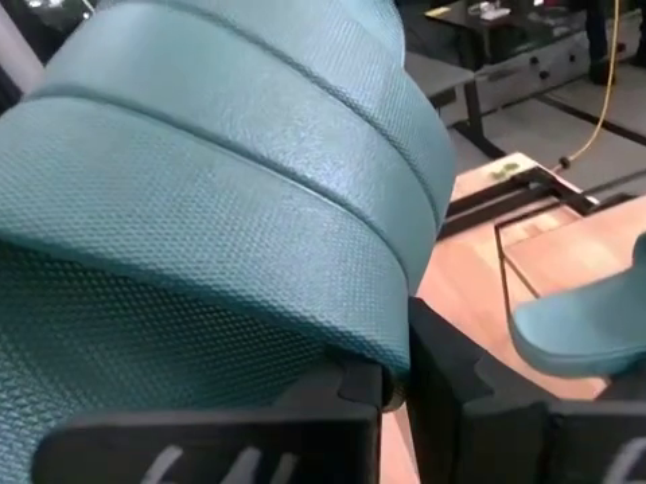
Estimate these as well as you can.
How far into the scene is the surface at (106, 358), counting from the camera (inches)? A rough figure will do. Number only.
5

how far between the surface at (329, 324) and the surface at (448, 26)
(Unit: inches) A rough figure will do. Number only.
102

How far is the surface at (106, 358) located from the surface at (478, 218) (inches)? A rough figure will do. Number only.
29

